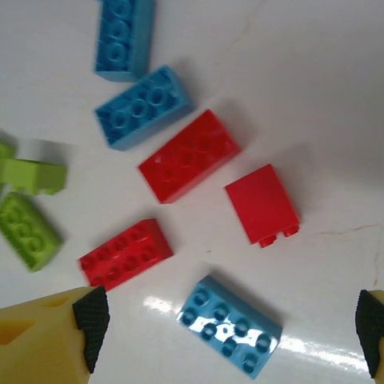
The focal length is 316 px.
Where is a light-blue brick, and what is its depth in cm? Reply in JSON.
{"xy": [230, 325], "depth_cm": 20.0}
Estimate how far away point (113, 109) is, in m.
0.227
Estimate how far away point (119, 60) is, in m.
0.222
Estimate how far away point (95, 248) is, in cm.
25.0
